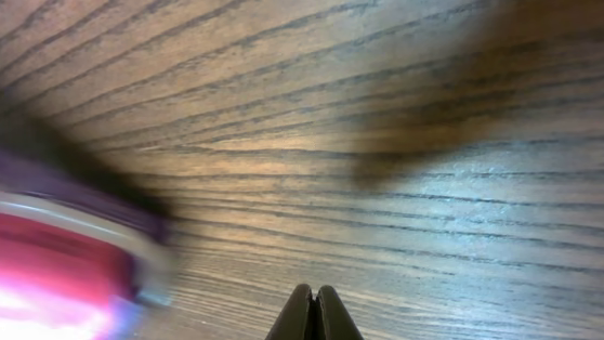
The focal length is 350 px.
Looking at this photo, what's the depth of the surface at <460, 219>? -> About 9.5 cm
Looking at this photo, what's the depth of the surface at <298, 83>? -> About 9.3 cm
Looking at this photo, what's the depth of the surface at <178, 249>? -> About 17.1 cm
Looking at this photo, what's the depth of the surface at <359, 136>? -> About 9.4 cm
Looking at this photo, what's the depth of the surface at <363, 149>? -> About 9.6 cm
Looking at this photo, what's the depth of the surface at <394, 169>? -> About 9.5 cm
